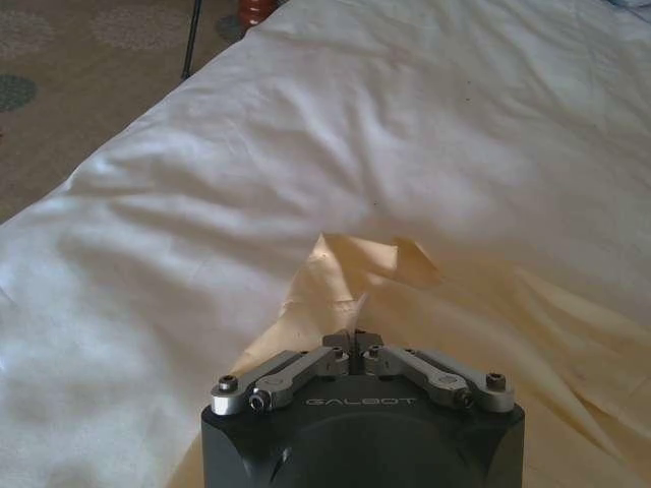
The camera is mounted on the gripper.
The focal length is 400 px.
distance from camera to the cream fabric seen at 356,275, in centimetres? Approximately 25 centimetres
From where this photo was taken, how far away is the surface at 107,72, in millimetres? Approximately 1492 millimetres
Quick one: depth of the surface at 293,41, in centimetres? Approximately 46 centimetres
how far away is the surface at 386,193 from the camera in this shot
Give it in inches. Approximately 13 inches
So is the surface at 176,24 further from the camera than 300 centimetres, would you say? No
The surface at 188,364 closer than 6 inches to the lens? No
